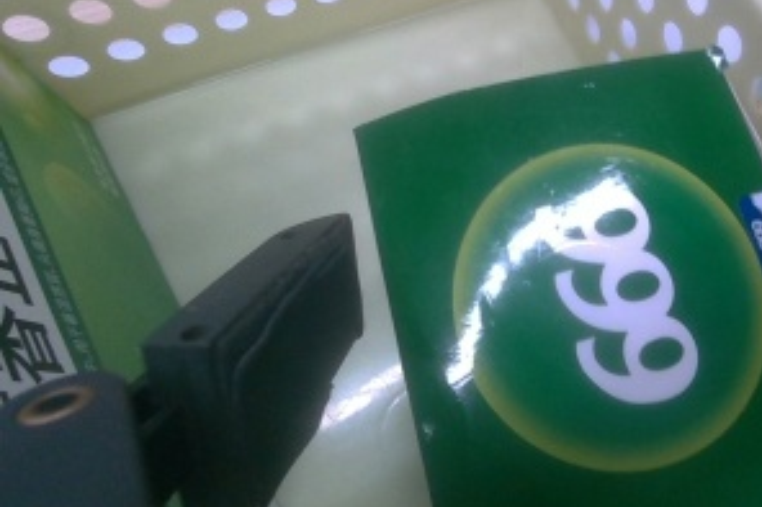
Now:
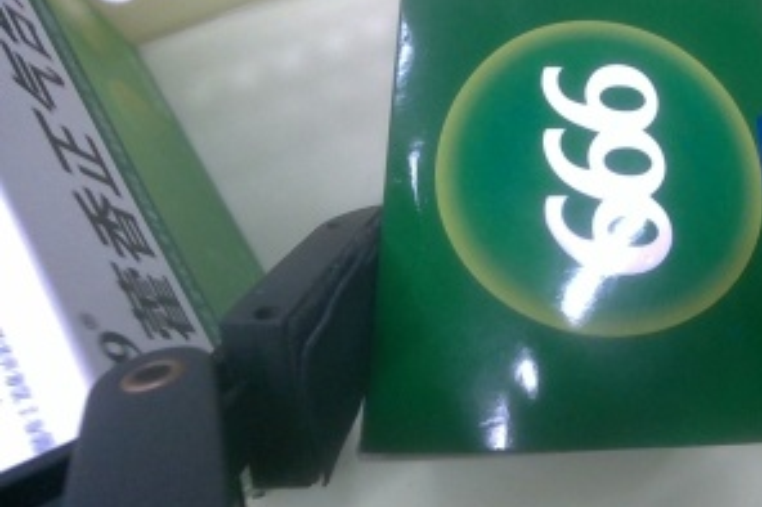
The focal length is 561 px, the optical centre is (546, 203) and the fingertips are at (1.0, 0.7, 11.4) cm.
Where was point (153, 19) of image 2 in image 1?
[108, 93]
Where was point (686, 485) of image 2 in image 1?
out of view
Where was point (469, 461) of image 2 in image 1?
out of view
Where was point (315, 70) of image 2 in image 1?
[277, 144]
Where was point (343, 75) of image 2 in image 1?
[307, 150]
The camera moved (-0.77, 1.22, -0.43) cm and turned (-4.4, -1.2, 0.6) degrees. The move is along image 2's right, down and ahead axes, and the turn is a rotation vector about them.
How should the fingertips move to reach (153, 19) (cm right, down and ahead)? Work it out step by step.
In image 1: (108, 93)
Lens distortion: small
Corrected for the turn = (108, 93) rotated by (4.4, 1.2, -0.6) degrees = (118, 54)
Parallax in x = 118 - 153 = -35 px
Pixels from centre = 118 - 546 = -428 px
Depth = (focal length * move right - pixels from centre * move ahead) / parallax = (561 * (-0.77) - (-428) * (-0.43)) / (-35) = (-431.97 - 184.04) / (-35) = -616.01 / (-35) = 17.6 cm
Right of the camera ~ -12.5 cm
Down from the camera ~ -5.9 cm
Offset = (right, down, depth) - fingertips = (-12.5, -5.9, 17.6) - (1.0, 0.7, 11.4) = (-13.5, -6.6, 6.2) cm
Between the fingers? no
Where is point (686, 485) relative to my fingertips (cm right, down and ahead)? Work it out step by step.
In image 1: out of view, so can't triangulate
Depth by eye ~ 15.7 cm
Right of the camera = (x - centre x) * depth / focal length = (686 - 546) * 15.7 / 561 = 3.9 cm
Down from the camera = (y - centre y) * depth / focal length = (485 - 203) * 15.7 / 561 = 7.9 cm
Offset = (right, down, depth) - fingertips = (3.9, 7.9, 15.7) - (1.0, 0.7, 11.4) = (2.9, 7.2, 4.3) cm
Between the fingers? no
